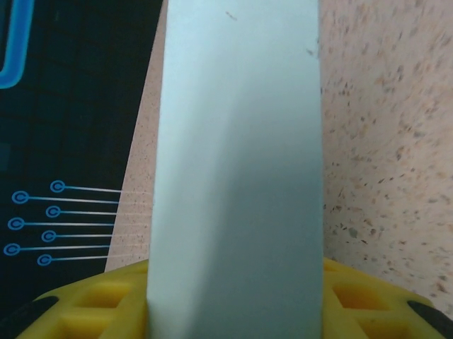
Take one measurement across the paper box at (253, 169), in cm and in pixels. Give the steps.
Real size: about 4.0 cm
Opposite edges: (156, 169), (321, 169)
Size in pixels = 321 - 156 = 165 px
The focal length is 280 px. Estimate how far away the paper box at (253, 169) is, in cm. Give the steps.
Distance = focal length * real size / size in pixels = 280 * 4.0 / 165 = 6.8 cm
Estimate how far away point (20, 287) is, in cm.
37.9
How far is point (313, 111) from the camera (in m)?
0.066
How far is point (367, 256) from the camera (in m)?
0.131
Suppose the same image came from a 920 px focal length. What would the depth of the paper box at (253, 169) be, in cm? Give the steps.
Distance = focal length * real size / size in pixels = 920 * 4.0 / 165 = 22.3 cm
